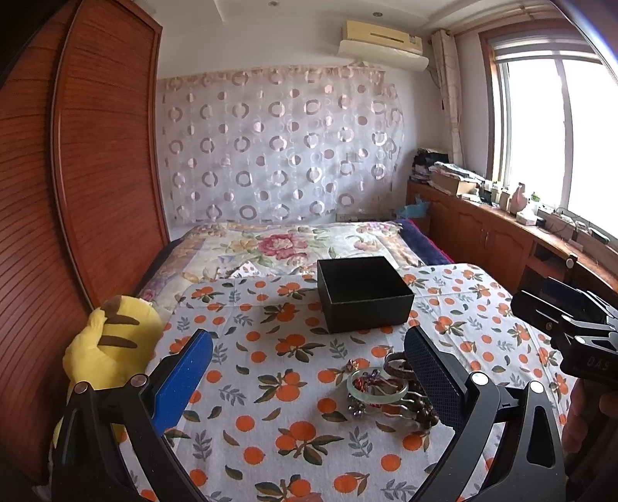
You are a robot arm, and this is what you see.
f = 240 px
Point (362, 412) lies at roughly 0.2 m from the camera.
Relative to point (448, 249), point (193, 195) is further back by 0.3 m.
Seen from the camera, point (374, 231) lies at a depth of 1.4 m.
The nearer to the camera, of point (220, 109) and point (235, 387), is point (235, 387).
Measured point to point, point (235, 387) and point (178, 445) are 0.1 m apart.
